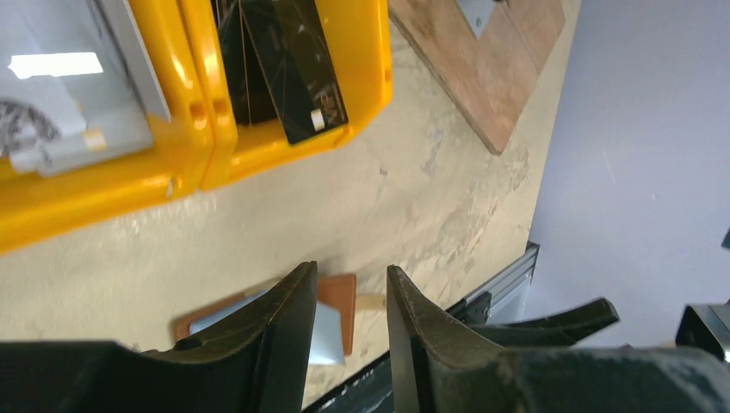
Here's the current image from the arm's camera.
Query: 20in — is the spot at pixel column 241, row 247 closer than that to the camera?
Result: yep
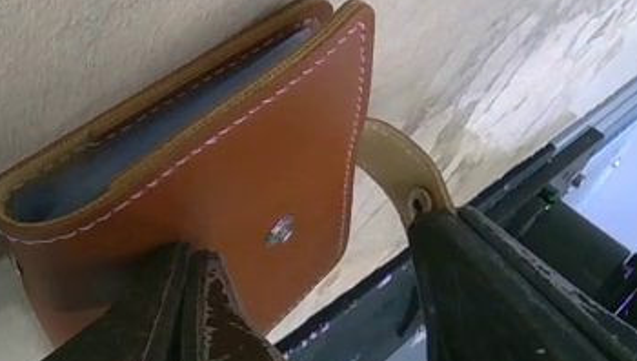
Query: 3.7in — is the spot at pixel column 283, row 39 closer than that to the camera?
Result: nope
